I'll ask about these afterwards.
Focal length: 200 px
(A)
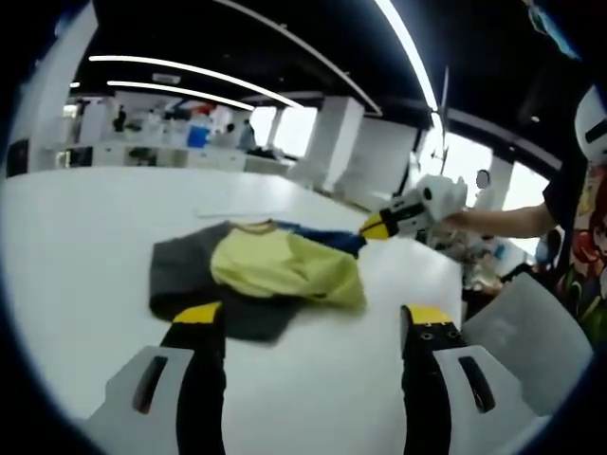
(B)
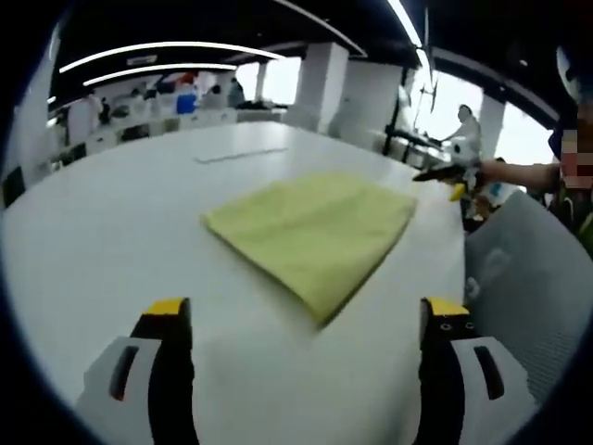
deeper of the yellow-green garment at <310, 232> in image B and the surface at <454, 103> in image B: The surface at <454, 103> in image B.
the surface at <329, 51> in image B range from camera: 326 centimetres.
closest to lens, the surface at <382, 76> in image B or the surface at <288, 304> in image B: The surface at <288, 304> in image B.
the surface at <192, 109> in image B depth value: 188 centimetres.
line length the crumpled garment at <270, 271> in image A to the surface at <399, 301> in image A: 24 centimetres.
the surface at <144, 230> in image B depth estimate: 20 centimetres.
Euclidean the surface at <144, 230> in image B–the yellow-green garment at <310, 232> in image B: 23 centimetres.
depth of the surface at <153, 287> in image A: 19 centimetres.
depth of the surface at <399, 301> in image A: 33 centimetres.
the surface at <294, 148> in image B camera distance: 64 centimetres.
